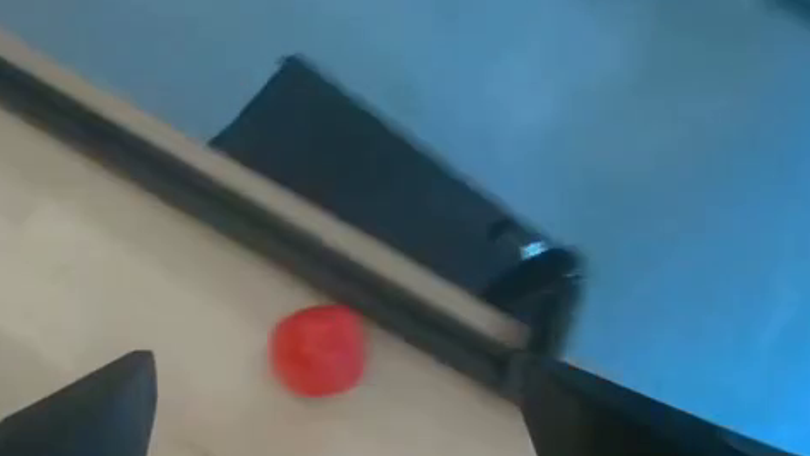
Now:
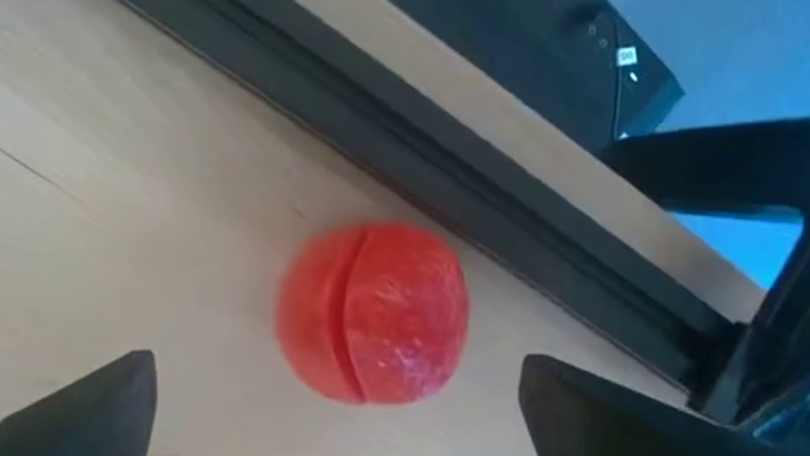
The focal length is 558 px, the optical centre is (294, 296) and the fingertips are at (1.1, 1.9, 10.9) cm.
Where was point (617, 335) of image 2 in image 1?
[454, 360]
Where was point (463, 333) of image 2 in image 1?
[364, 358]
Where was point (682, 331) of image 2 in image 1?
[488, 357]
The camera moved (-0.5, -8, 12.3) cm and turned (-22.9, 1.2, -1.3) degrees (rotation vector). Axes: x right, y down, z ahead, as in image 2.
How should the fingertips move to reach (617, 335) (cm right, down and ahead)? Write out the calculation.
Same point in image 1: (454, 360)
Lens distortion: small
Without the rotation = (454, 360) rotated by (22.9, -1.2, 1.3) degrees = (448, 136)
Parallax in y = 136 - 335 = -199 px
Pixels from centre = 136 - 296 = -160 px
Depth = (focal length * move down - pixels from centre * move ahead) / parallax = (558 * (-8) - (-160) * 12.3) / (-199) = (-4464 - (-1968)) / (-199) = -2496 / (-199) = 12.5 cm
Right of the camera = (x - centre x) * depth / focal length = (617 - 294) * 12.5 / 558 = 7.2 cm
Down from the camera = (y - centre y) * depth / focal length = (335 - 296) * 12.5 / 558 = 0.9 cm
From the fingertips = (right, down, depth) - fingertips = (7.2, 0.9, 12.5) - (1.1, 1.9, 10.9) = (6.1, -1.0, 1.6) cm
If I closed now, would that point be between the fingertips? no
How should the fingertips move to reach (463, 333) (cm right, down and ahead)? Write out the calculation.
Same point in image 1: (364, 358)
Lens distortion: small
Without the rotation = (364, 358) rotated by (22.9, -1.2, 1.3) degrees = (355, 132)
Parallax in y = 132 - 333 = -201 px
Pixels from centre = 132 - 296 = -164 px
Depth = (focal length * move down - pixels from centre * move ahead) / parallax = (558 * (-8) - (-164) * 12.3) / (-201) = (-4464 - (-2017.2)) / (-201) = -2446.8 / (-201) = 12.2 cm
Right of the camera = (x - centre x) * depth / focal length = (463 - 294) * 12.2 / 558 = 3.7 cm
Down from the camera = (y - centre y) * depth / focal length = (333 - 296) * 12.2 / 558 = 0.8 cm
From the fingertips = (right, down, depth) - fingertips = (3.7, 0.8, 12.2) - (1.1, 1.9, 10.9) = (2.6, -1.1, 1.3) cm
If I closed now, would that point be between the fingertips? maybe
